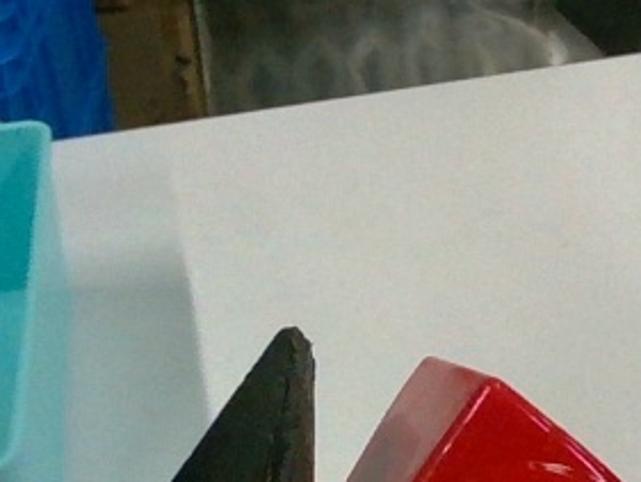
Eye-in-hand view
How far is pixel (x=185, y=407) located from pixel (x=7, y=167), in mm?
155
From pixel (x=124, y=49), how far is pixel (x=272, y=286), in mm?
688
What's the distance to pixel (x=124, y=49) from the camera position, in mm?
1133
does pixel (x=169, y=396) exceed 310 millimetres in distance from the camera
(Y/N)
Y.
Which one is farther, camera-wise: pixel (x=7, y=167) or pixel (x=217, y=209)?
pixel (x=217, y=209)
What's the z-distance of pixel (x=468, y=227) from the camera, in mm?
578
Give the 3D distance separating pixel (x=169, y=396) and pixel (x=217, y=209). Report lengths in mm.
166
